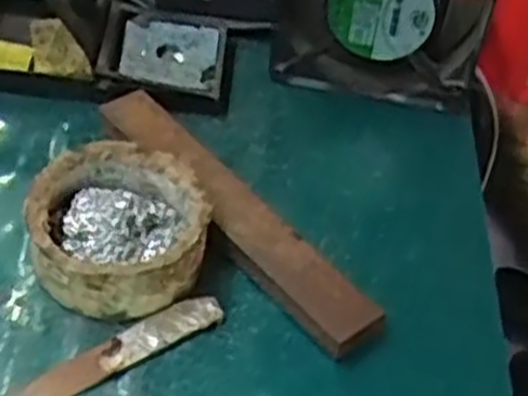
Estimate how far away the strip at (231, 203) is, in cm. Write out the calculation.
Opposite edges: (106, 102), (365, 339)
Physical size: about 18.0 cm
Size in pixels = sqrt((365 - 106)^2 + (339 - 102)^2) = 351 px
Focal length: about 870 px
Depth = focal length * physical size / size in pixels = 870 * 18.0 / 351 = 44.6 cm
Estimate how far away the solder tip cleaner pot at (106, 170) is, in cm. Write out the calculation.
Opposite edges: (23, 218), (210, 218)
Physical size: about 9.1 cm
Size in pixels = 210 - 23 = 187 px
Depth = focal length * physical size / size in pixels = 870 * 9.1 / 187 = 42.3 cm
